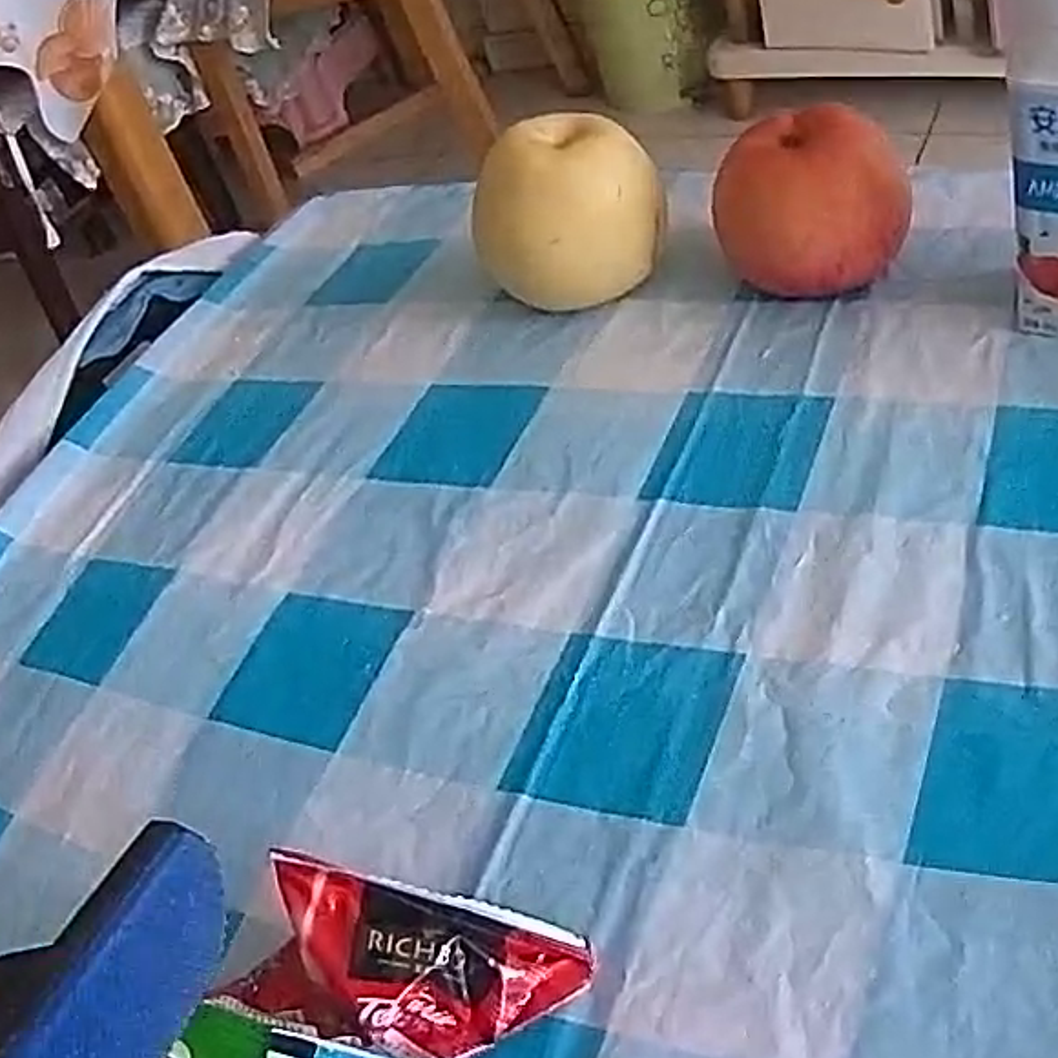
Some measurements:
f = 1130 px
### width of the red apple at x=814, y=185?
~75 mm

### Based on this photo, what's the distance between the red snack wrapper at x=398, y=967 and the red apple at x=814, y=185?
~295 mm

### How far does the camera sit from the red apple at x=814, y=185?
~393 mm

